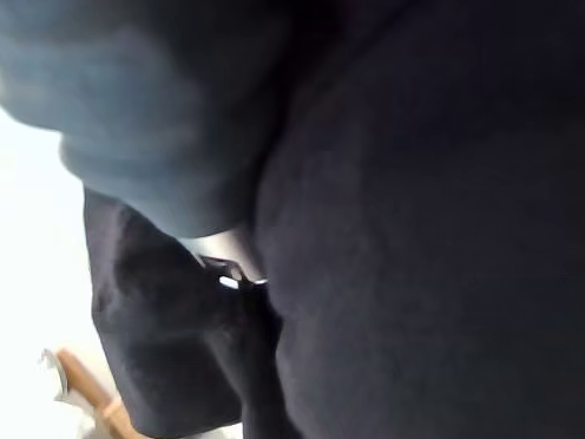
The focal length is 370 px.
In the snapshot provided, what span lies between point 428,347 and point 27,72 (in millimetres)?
78

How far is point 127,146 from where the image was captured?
0.075 meters

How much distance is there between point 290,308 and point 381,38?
4.9 centimetres

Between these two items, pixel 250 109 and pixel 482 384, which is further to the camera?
pixel 250 109

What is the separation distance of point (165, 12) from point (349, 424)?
0.227ft

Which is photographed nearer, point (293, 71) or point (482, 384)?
point (482, 384)

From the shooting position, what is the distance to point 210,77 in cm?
6.3

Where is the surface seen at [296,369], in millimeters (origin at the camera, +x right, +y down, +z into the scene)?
(1, 28, 68)

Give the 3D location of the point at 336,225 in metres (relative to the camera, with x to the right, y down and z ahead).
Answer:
(0.007, 0.001, 0.061)

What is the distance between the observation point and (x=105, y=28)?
56mm

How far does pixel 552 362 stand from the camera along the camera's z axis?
0.146 feet

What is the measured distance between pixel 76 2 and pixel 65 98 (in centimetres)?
2.0

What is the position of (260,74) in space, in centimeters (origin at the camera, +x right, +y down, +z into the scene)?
(-0.6, -2.6, 6.7)

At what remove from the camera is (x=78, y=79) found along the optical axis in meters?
0.065

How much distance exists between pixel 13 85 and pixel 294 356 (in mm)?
70

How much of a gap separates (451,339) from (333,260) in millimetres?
21

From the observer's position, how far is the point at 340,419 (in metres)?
0.061

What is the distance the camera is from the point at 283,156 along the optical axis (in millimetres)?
73

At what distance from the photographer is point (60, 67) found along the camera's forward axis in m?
0.063

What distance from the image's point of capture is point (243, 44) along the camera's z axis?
0.062m

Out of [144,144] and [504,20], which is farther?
[144,144]
